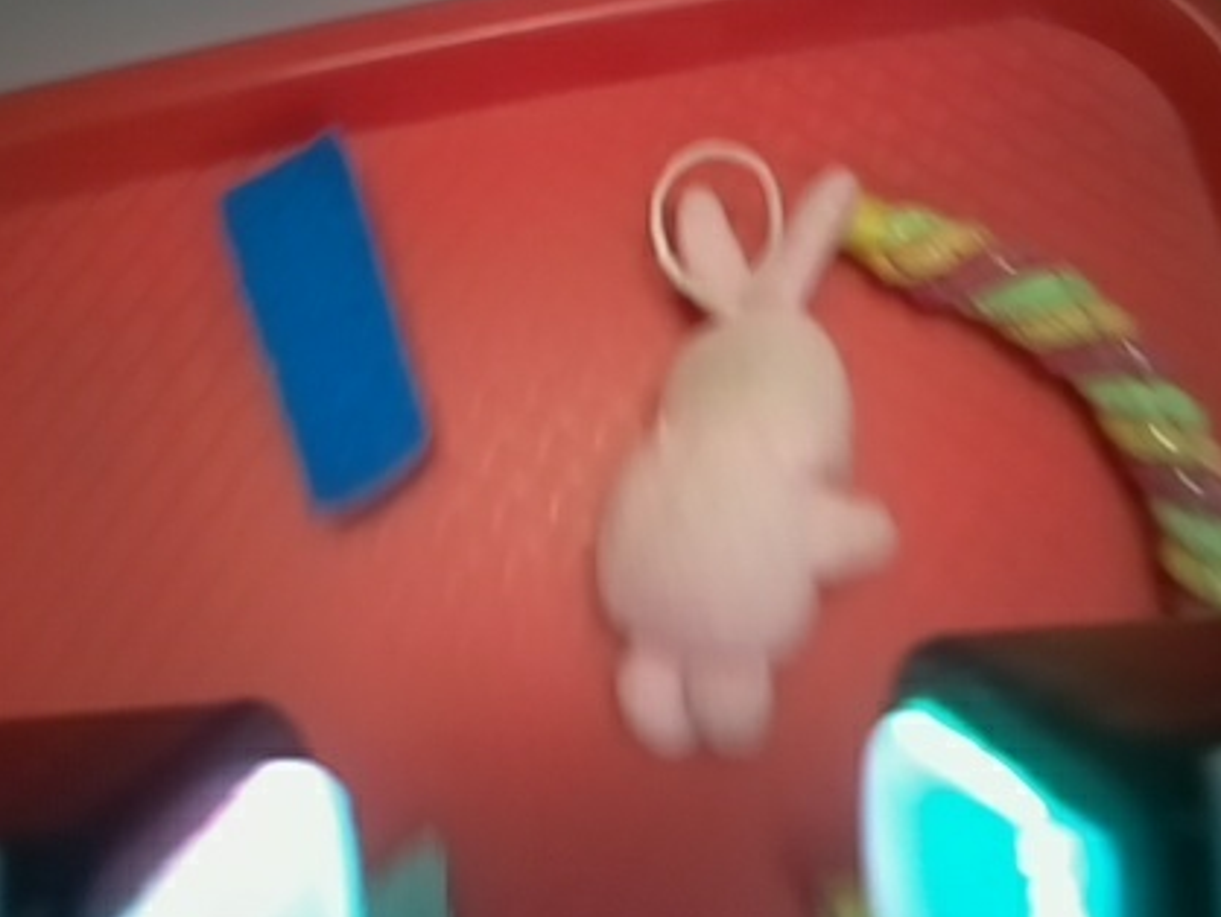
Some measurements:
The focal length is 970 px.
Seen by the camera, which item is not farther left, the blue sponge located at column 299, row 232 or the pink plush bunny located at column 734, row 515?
the pink plush bunny
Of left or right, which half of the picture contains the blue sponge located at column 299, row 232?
left
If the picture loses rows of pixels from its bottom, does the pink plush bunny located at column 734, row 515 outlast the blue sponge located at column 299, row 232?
no
